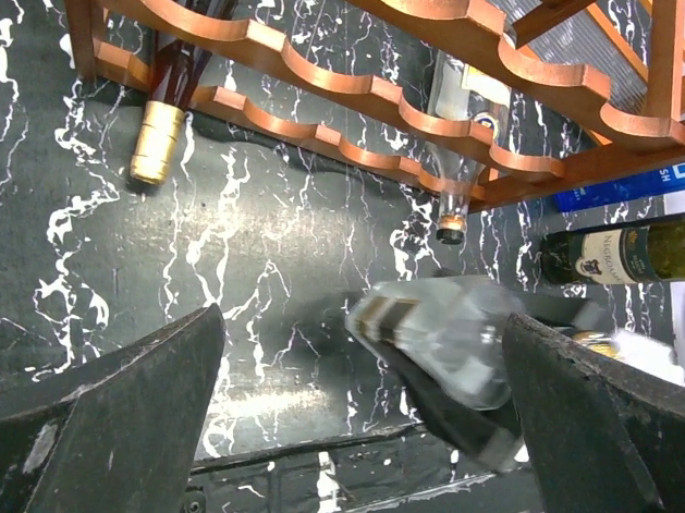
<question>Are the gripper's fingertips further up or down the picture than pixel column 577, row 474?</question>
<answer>up</answer>
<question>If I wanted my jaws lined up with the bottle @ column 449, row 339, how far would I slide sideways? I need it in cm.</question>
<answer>5.3 to the right</answer>
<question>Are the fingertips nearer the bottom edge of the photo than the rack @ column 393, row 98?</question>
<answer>yes</answer>
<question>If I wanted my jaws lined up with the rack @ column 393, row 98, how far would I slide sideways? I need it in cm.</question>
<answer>2.2 to the right</answer>
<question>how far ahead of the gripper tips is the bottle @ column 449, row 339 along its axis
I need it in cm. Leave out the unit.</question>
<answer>6.6</answer>
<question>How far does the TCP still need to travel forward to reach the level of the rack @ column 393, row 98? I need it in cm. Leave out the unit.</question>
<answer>24.0</answer>
